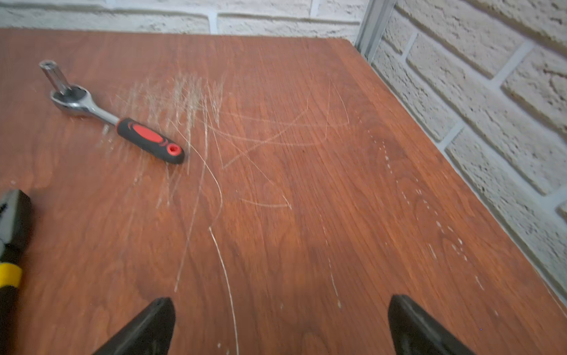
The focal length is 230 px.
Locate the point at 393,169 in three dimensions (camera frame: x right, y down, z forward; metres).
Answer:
(0.111, -0.008, 0.227)

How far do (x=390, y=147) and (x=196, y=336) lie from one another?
0.231 metres

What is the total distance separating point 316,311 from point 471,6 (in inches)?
14.03

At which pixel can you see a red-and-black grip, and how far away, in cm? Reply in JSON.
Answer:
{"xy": [149, 139], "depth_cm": 19.0}

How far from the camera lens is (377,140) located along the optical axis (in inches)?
9.80

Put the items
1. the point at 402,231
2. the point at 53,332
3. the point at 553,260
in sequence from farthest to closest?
the point at 553,260 → the point at 402,231 → the point at 53,332

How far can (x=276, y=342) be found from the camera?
0.127 metres

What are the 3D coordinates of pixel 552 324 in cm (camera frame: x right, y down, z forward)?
(19.2, 9.8, 15.9)

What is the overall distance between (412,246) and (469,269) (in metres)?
0.046

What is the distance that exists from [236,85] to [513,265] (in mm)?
311

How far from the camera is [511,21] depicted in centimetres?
23.3

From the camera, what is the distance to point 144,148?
0.631ft

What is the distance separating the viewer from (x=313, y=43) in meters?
0.371

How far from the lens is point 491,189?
26.3cm

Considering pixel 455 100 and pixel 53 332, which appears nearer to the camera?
pixel 53 332

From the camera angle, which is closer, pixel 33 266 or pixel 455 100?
pixel 33 266

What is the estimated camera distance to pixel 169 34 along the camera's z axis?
32.7 centimetres

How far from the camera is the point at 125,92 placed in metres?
0.238
